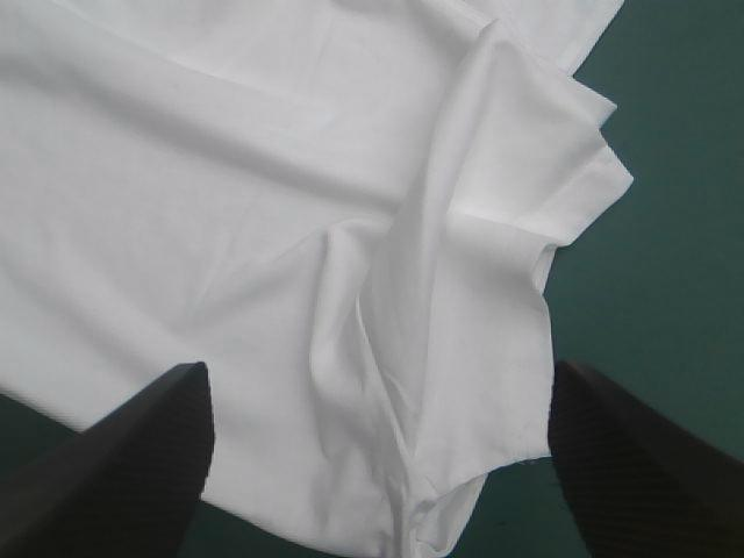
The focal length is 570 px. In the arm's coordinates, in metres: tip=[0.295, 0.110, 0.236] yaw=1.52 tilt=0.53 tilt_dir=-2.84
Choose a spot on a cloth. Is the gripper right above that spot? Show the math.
Cloth: at (319, 200)
Going straight down, the gripper lands at: (437, 363)
Offset right in the picture: about -0.059 m
Offset up in the picture: about 0.080 m
Picture right, in the arm's axes = (cos(yaw), sin(yaw)) = (cos(1.52), sin(1.52)) = (0.051, 0.999)
Picture up, in the arm's axes = (-sin(yaw), cos(yaw)) = (-0.999, 0.051)
Move = offset right * picture right + offset up * picture up = -0.059 * (0.051, 0.999) + 0.080 * (-0.999, 0.051) = (-0.083, -0.055) m
Target = tip + move = (0.295, 0.110) + (-0.083, -0.055) = (0.212, 0.055) m
Length of the move = sqrt((-0.083)^2 + (-0.055)^2) = 0.100 m
Lined up (within 0.02 m)? 0.100 >= 0.02, so no
